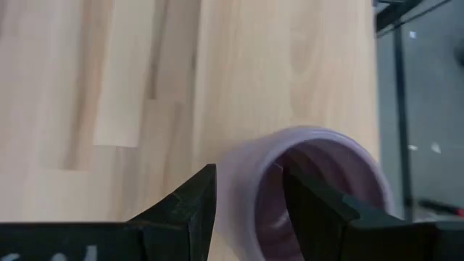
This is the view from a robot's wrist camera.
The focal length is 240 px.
<question>Does the lilac ribbed mug seen at 350,166 lie on the left-hand or right-hand side of the gripper?</question>
<answer>Right</answer>
<question>Along the line the hand is pointing, how far ahead of the fingertips does the lilac ribbed mug seen at 350,166 lie?</question>
<answer>Around 14 mm</answer>
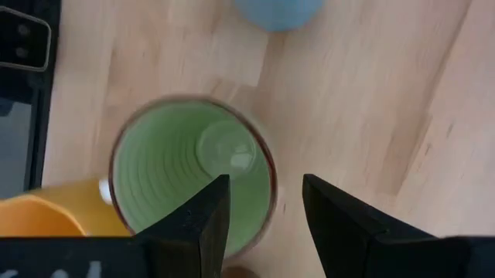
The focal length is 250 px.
<question>Does the green mug seen at 188,140 lie on the left-hand or right-hand side of the gripper?</question>
<answer>Left</answer>
<question>Along the line the hand is pointing, how far ahead of the fingertips does the green mug seen at 188,140 lie?</question>
<answer>Around 95 mm</answer>
